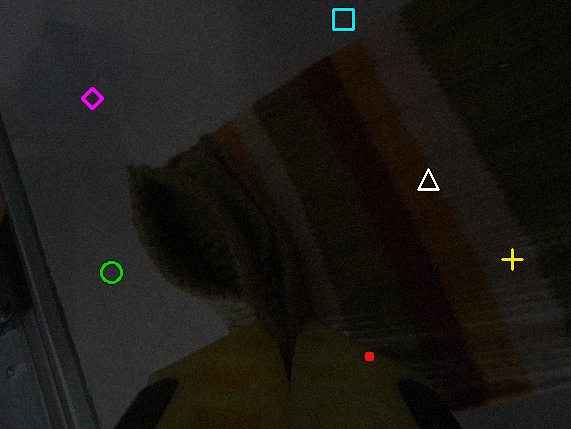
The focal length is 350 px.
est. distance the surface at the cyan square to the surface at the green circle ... 6.6in
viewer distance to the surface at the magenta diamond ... 7.5in
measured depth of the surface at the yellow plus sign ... 3.2in
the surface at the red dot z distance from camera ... 2.8in
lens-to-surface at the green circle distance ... 7.5in
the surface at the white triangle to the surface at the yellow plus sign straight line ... 1.0in
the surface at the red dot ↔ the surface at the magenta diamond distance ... 7.6in
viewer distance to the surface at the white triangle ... 3.5in
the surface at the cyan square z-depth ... 4.0in
